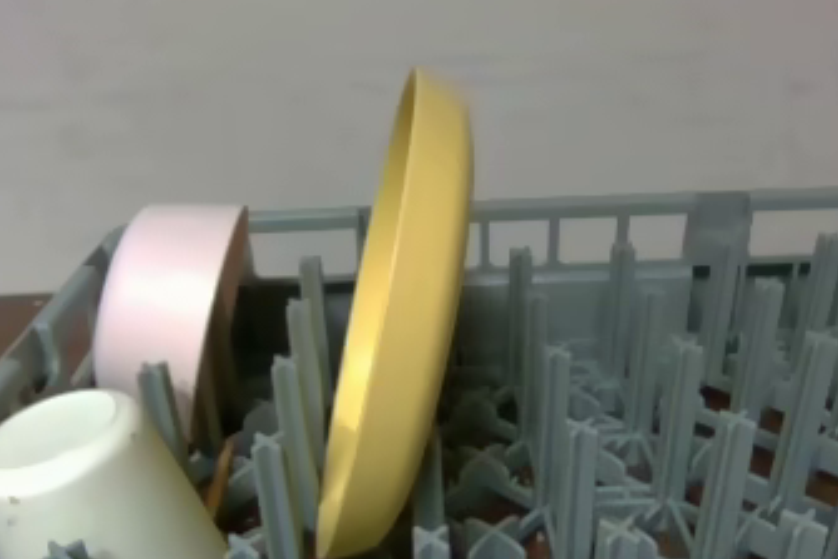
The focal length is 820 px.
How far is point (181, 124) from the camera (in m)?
0.567
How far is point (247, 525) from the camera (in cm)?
36.0
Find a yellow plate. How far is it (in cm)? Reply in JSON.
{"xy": [410, 274], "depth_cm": 22.2}
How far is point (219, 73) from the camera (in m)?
0.552
